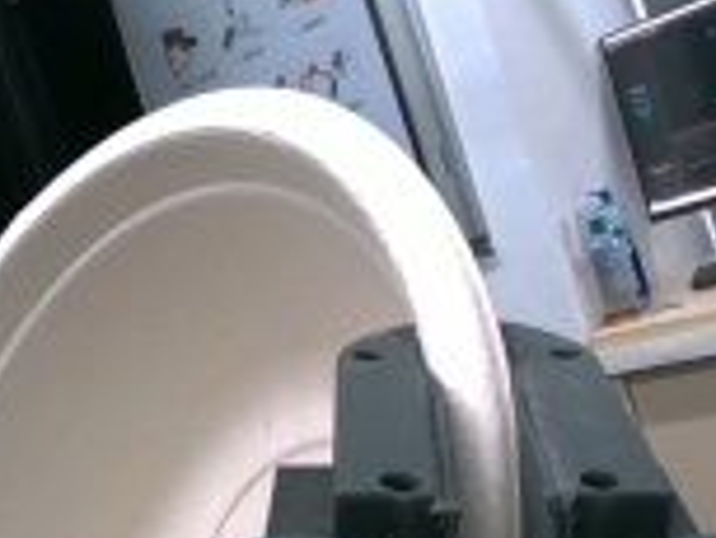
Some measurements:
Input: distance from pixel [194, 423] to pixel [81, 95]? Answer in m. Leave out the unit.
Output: 1.58
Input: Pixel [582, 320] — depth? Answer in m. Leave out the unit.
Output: 1.58
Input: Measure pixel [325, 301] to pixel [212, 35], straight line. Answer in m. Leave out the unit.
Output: 1.68
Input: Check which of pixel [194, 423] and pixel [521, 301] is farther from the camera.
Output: pixel [521, 301]
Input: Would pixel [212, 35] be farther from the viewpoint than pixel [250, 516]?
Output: Yes.
